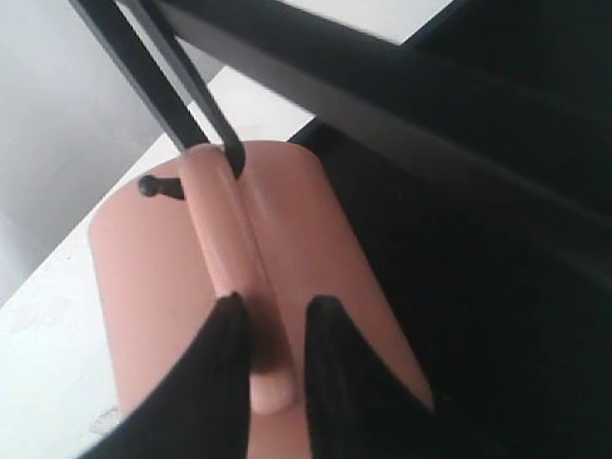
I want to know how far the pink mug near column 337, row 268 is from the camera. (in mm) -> around 175 millimeters
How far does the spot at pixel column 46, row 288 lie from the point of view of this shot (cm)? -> around 60.1 centimeters
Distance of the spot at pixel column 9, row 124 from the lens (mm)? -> around 624 millimeters
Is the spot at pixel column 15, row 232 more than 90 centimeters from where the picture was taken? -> no
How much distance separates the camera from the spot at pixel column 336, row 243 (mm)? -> around 180 millimeters
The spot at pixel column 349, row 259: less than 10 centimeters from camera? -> no
